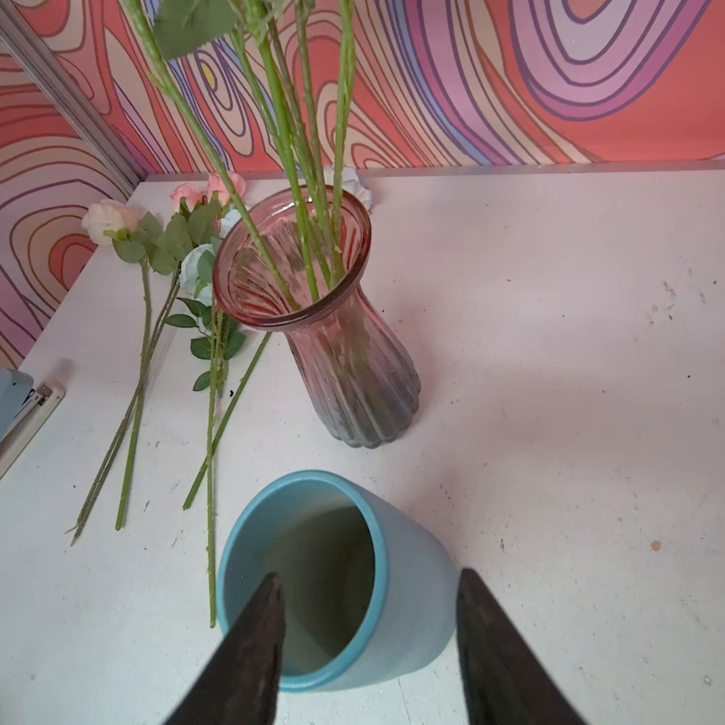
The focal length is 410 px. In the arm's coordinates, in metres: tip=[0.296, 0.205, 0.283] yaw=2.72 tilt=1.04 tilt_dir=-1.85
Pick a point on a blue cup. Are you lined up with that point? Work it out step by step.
Blue cup: pixel (379, 580)
Spot straight below the gripper: (421, 611)
Error right in the image ≈ -0.009 m
Error up in the image ≈ 0.008 m
Image right, in the arm's axes = (cos(yaw), sin(yaw)) = (cos(2.72), sin(2.72)) = (-0.912, 0.409)
Image up, in the arm's axes = (-sin(yaw), cos(yaw)) = (-0.409, -0.912)
Move = error right * image right + error up * image up = -0.009 * (-0.912, 0.409) + 0.008 * (-0.409, -0.912) = (0.005, -0.011) m
Goal = tip + move = (0.296, 0.205) + (0.005, -0.011) = (0.301, 0.194) m
Distance to move = sqrt(0.005^2 + (-0.011)^2) = 0.012 m
Lined up (within 0.02 m)? 0.012 < 0.02, so yes
